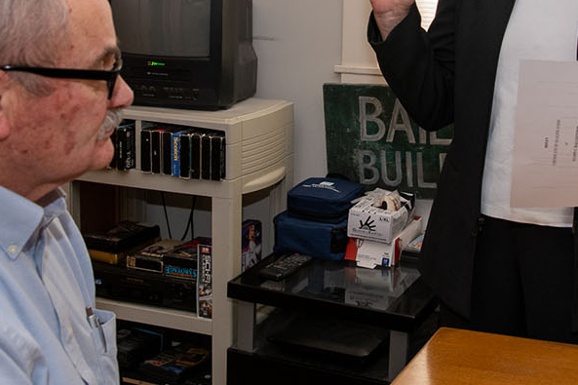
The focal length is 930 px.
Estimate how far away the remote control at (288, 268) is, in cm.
261.3
